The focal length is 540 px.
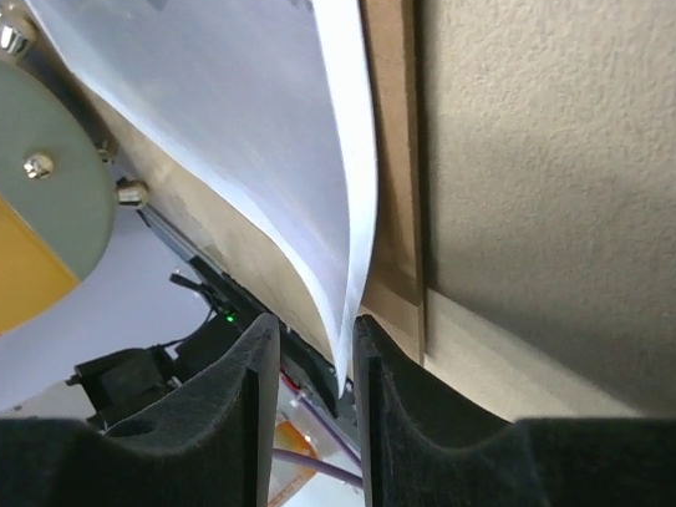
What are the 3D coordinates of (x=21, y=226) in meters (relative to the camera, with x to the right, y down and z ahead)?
(-0.250, -0.022, 0.417)

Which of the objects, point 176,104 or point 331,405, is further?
point 331,405

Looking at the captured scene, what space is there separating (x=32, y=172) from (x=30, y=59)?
0.110 meters

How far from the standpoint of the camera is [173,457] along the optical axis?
0.045 meters

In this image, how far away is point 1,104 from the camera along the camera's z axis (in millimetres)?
379

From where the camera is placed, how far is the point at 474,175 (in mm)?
98

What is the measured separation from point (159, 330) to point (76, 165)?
362 millimetres

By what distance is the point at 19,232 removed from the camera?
0.418 meters

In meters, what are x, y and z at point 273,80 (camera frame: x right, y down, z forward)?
(-0.016, -0.043, 0.136)

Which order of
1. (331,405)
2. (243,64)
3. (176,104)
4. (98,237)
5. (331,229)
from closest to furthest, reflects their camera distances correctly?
(243,64) → (331,229) → (176,104) → (331,405) → (98,237)

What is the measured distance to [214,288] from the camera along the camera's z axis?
463 mm

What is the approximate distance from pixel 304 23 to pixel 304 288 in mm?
171

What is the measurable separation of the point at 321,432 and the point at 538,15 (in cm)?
48.2

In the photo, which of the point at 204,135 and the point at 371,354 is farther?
the point at 204,135

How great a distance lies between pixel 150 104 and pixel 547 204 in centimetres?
20.6

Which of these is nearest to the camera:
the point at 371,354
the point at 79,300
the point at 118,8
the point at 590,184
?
the point at 590,184

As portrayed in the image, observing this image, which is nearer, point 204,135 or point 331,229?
point 331,229

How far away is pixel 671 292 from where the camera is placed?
80mm

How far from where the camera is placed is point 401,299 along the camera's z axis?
15.8cm

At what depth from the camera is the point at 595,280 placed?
9.1 centimetres

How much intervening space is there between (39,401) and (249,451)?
1.136 ft

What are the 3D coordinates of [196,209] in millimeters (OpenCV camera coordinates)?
(-96, -29, 364)

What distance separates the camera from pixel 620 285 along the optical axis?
8.7 cm
